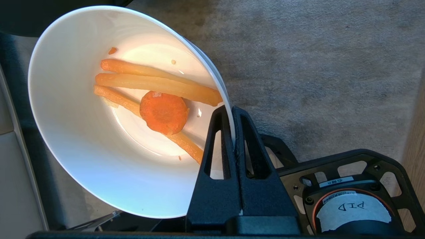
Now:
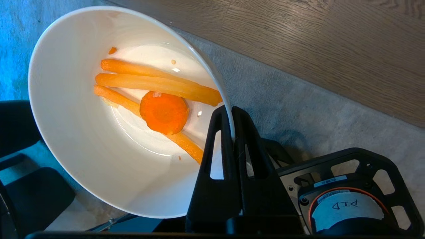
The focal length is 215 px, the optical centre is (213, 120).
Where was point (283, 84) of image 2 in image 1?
[325, 73]
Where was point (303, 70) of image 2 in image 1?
[350, 62]
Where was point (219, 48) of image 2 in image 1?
[264, 24]
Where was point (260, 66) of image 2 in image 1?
[303, 51]
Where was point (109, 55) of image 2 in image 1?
moved
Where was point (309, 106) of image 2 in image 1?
[347, 100]
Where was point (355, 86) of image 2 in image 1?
[402, 87]
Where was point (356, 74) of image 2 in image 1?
[407, 74]
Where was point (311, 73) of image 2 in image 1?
[358, 66]
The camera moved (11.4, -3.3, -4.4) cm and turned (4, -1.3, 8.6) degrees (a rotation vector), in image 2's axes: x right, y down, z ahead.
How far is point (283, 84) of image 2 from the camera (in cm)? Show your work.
Match in image 1: (325, 73)
Lens distortion: small
With the camera's turn undone = (325, 73) rotated by (-4, 1.3, -8.6) degrees = (322, 72)
Disparity in x = 322 - 283 = 39 px
Pixels from centre = 322 - 213 = 109 px
Depth = (focal length * move right - pixels from centre * move ahead) / disparity = (215 * 11.4 - 109 * (-4.4)) / 39 = (2451 - (-479.6)) / 39 = 2930.6 / 39 = 75.1 cm
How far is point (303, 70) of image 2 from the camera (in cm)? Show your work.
Match in image 1: (350, 62)
Lens distortion: small
With the camera's turn undone = (350, 62) rotated by (-4, 1.3, -8.6) degrees = (345, 57)
Disparity in x = 345 - 303 = 42 px
Pixels from centre = 345 - 213 = 132 px
Depth = (focal length * move right - pixels from centre * move ahead) / disparity = (215 * 11.4 - 132 * (-4.4)) / 42 = (2451 - (-580.8)) / 42 = 3031.8 / 42 = 72.2 cm
